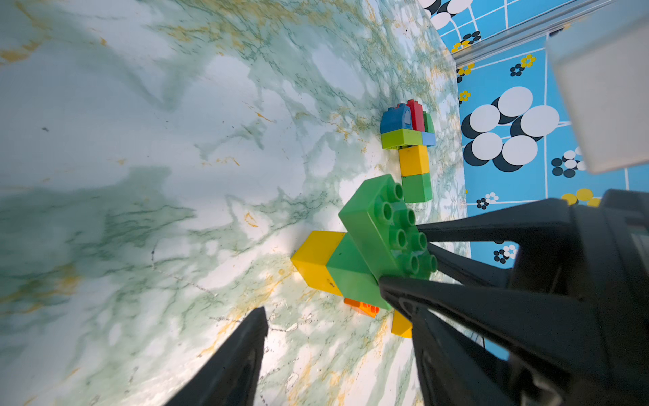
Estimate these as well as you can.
(1) Is it accurate to tell a viewer of this photo that the yellow brick at column 312, row 257 sits on the left side of the green square brick at column 417, row 188?
Solution: yes
(2) Would a coin placed midway between the yellow brick at column 312, row 257 and the green square brick at column 417, row 188 be on the right of the green square brick at column 417, row 188 in the photo?
Solution: no
(3) Does the green square brick at column 417, row 188 fall short of being as close to the camera as the yellow brick at column 312, row 257?
Solution: yes
